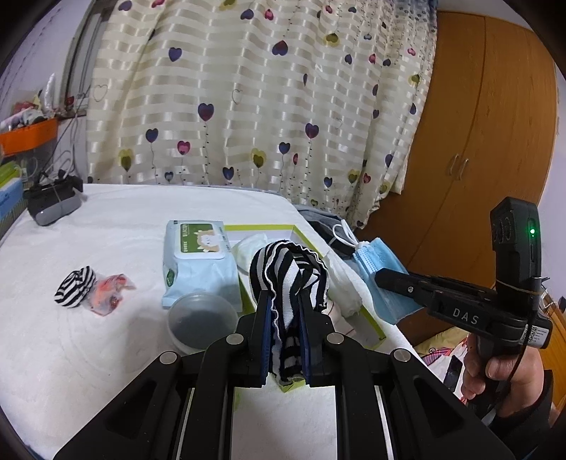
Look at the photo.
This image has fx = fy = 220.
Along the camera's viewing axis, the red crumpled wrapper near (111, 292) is 197mm out.
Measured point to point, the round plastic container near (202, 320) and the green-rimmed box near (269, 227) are 253mm apart.
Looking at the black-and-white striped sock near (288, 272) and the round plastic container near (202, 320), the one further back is the round plastic container.
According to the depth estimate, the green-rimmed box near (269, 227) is 414mm from the camera.
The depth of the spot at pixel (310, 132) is 819mm.
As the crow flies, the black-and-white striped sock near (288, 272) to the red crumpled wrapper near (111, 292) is 228mm.
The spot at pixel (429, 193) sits 808mm from the camera.
